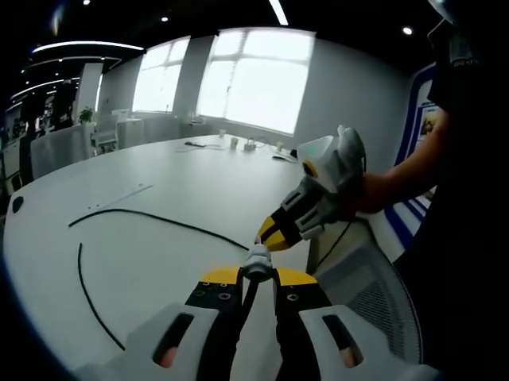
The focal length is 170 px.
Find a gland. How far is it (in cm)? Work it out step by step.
Position in the image: (256, 259)
Endpoints: (245, 260), (272, 265)
Size in pixels = sqrt((272 - 245)**2 + (265 - 260)**2) = 27 px
Actual size ~ 1.9 cm
Distance from the camera = focal length * actual size / size in pixels = 170 * 1.9 / 27 = 12.0 cm
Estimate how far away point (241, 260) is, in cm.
35.2
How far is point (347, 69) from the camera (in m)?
1.667
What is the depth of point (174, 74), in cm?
264.6
